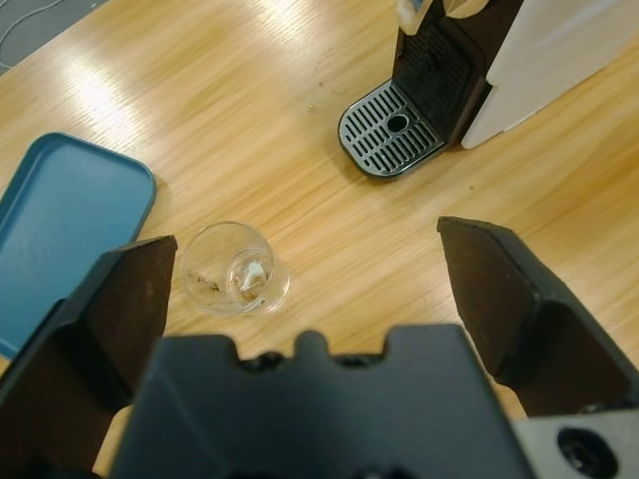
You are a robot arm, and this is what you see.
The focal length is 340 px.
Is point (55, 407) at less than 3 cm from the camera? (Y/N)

N

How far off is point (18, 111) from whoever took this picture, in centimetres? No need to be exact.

Around 40 cm.

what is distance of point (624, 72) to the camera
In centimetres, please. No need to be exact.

Looks like 34 cm.

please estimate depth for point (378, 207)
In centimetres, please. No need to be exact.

About 34 cm.

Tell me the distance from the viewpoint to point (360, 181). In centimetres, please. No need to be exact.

Looks like 34 cm.

